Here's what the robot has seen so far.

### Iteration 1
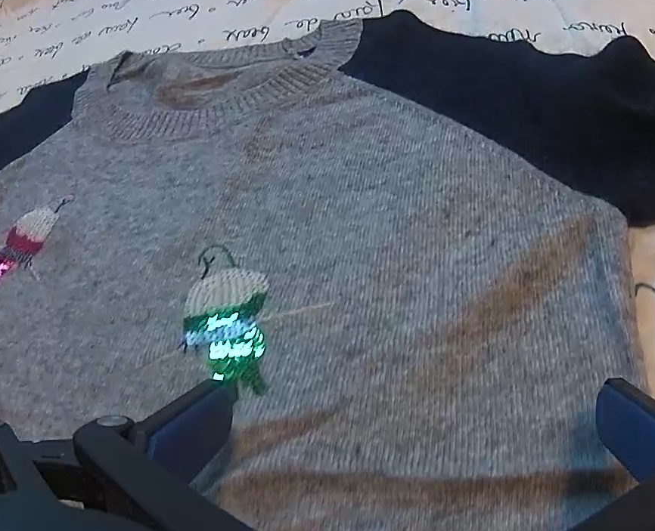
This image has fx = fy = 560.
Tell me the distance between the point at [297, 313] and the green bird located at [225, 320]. About 2.8 cm
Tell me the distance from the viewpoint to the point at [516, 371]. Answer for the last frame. About 16.1 cm

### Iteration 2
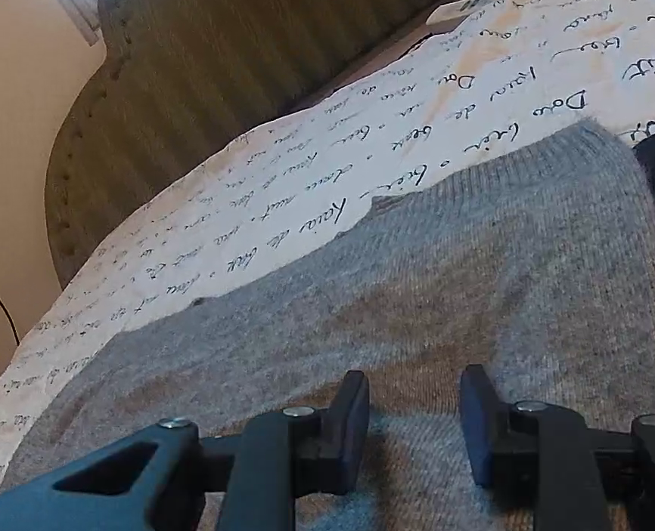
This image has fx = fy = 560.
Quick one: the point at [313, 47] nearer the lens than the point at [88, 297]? No

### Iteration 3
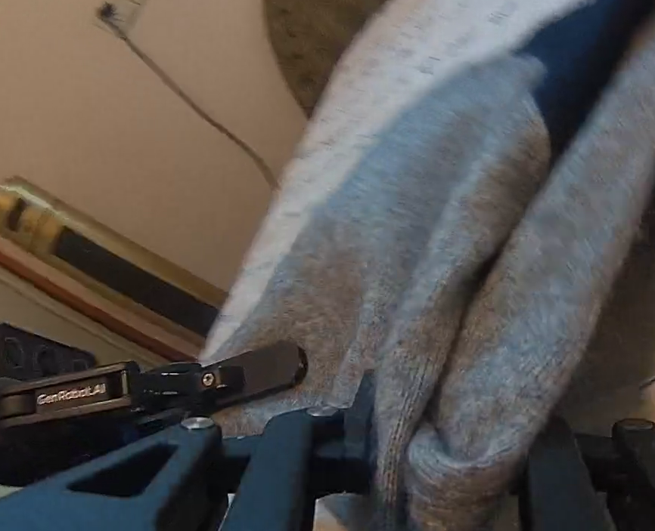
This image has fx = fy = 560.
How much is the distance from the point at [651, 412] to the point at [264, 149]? About 111.5 cm
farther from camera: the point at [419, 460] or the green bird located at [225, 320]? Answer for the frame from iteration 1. The green bird located at [225, 320]
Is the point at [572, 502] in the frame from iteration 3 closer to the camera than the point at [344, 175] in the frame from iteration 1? Yes
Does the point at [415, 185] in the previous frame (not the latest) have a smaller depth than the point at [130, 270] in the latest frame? Yes
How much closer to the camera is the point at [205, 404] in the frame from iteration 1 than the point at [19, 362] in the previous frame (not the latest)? 58.3 cm
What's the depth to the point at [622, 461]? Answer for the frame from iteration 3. About 7.5 cm
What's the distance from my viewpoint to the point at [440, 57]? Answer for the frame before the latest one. About 52.2 cm
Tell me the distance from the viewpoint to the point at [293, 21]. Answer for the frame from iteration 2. About 114.4 cm
